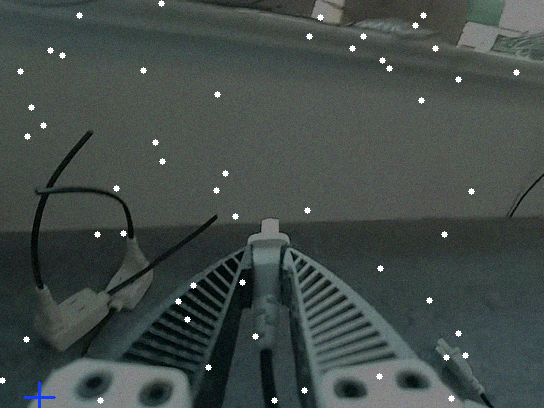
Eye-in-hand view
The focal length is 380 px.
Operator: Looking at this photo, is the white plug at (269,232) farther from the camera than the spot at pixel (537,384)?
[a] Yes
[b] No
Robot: b
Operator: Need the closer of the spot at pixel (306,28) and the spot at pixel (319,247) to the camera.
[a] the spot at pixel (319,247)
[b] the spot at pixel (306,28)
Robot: b
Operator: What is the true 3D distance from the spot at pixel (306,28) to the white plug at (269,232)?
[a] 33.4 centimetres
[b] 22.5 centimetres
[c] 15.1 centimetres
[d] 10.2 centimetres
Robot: a
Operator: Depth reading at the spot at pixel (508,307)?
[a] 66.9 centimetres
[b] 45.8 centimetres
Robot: b
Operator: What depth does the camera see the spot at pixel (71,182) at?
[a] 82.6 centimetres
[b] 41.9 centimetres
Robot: b
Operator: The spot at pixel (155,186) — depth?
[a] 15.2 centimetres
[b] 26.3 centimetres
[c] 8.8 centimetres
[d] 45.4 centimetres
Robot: d
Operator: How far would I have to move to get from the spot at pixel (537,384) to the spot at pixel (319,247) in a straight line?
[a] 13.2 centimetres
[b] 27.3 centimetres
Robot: b
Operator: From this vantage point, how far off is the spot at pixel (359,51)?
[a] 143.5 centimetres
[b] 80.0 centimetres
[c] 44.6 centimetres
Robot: c
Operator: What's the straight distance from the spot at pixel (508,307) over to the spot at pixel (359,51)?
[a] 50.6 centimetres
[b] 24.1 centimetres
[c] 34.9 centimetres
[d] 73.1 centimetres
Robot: c
